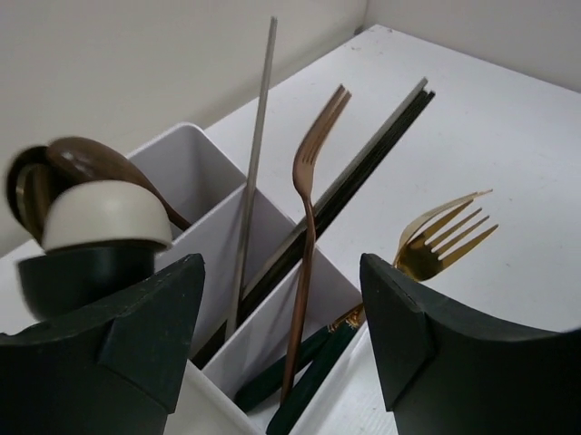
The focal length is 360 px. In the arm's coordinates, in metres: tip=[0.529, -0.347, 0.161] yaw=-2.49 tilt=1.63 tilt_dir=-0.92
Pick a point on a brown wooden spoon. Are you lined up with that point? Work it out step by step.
Brown wooden spoon: pixel (85, 160)
Where the gripper would land if lowered vertically: (279, 349)
Gap right in the picture ≈ -0.082 m
Gap up in the picture ≈ 0.031 m
Picture right, in the arm's axes = (cos(yaw), sin(yaw)) = (cos(-2.49), sin(-2.49)) = (-0.795, -0.606)
Picture up, in the arm's axes = (-sin(yaw), cos(yaw)) = (0.606, -0.795)
Move = gap right × picture right + gap up × picture up = -0.082 × (-0.795, -0.606) + 0.031 × (0.606, -0.795) = (0.084, 0.025) m
Target = tip + move = (0.529, -0.347) + (0.084, 0.025) = (0.613, -0.322) m
Distance to move = √(0.084² + 0.025²) = 0.088 m
Lined up (within 0.02 m)? 0.088 ≥ 0.02, so no
